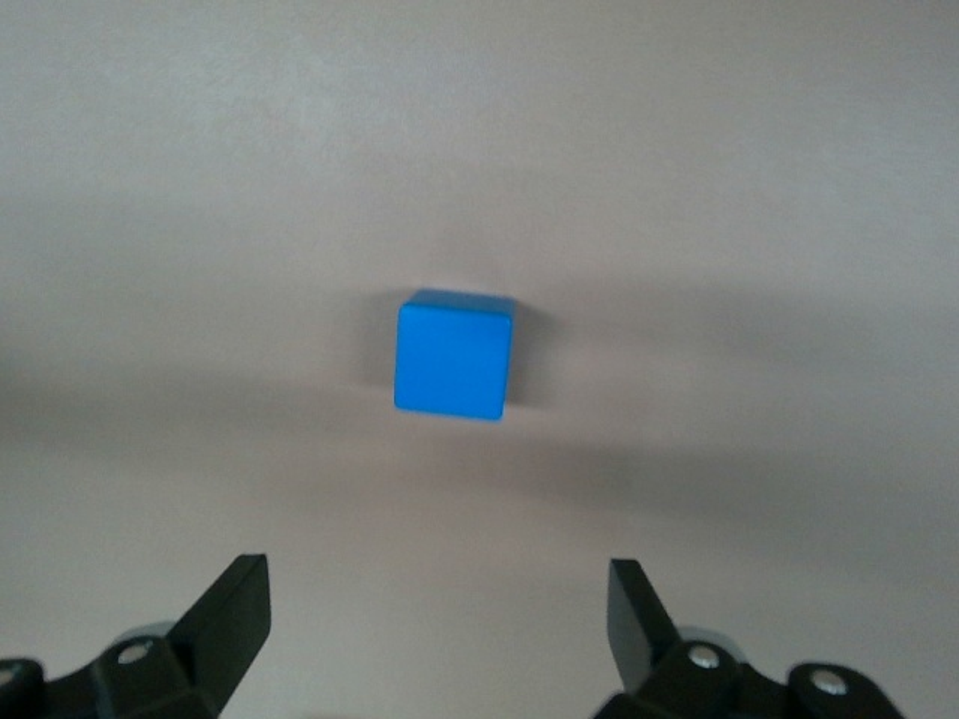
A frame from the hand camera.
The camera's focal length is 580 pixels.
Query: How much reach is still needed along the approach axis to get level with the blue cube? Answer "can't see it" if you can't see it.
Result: 9.8 cm
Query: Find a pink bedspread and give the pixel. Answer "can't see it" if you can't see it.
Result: can't see it
